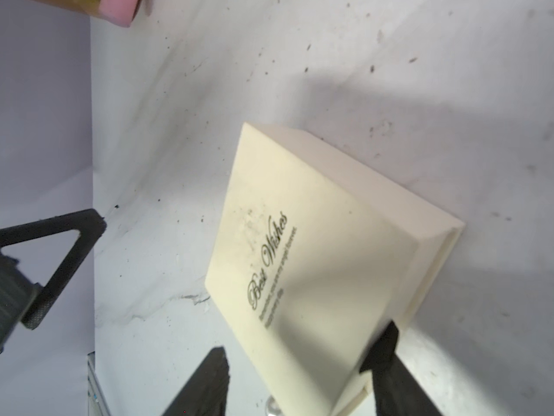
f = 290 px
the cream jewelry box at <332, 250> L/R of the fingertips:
right
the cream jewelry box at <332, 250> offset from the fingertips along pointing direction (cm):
1.0
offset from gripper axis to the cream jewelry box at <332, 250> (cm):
1.0 right and 3.5 up
